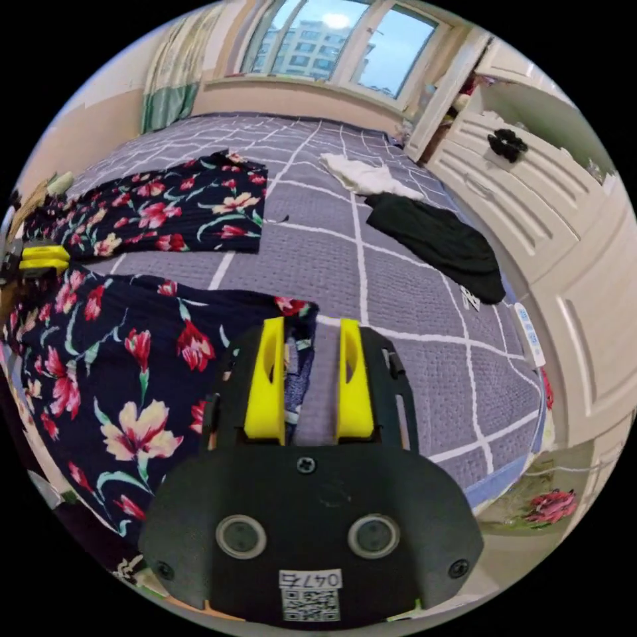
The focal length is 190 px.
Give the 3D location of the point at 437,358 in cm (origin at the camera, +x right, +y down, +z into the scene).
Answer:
(18.0, 5.5, 25.0)

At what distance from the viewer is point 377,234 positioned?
0.37 meters

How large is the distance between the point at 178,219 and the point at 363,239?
35.5cm

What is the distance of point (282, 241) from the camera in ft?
0.93

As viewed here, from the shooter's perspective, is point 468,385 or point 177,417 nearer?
point 177,417

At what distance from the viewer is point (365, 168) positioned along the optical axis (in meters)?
0.53

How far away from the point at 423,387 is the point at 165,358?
31.9cm

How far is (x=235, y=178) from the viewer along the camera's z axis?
34.3 centimetres

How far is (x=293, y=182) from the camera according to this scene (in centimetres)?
39.4

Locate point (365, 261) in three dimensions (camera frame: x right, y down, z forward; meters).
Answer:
(0.080, -0.108, 0.312)

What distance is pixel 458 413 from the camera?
21.3cm

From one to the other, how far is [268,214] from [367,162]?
2.450 feet

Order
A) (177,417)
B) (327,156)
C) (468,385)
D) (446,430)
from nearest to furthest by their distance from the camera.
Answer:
(177,417) → (446,430) → (468,385) → (327,156)

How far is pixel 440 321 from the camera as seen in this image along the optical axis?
0.943 ft

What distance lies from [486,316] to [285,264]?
0.46 m

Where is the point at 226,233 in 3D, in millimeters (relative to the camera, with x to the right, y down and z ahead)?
(-150, -143, 257)

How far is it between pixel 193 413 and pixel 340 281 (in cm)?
25.4

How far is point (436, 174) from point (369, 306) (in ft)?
4.07

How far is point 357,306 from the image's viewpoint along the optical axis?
0.861 ft

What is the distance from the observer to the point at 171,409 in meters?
0.14

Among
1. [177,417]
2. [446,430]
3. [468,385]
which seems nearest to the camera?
[177,417]

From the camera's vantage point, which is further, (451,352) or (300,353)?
(451,352)
